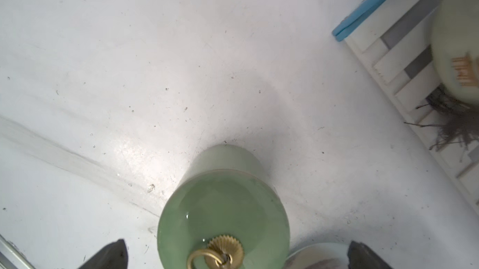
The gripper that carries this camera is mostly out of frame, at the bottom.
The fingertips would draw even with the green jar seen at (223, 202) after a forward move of three centimetres.
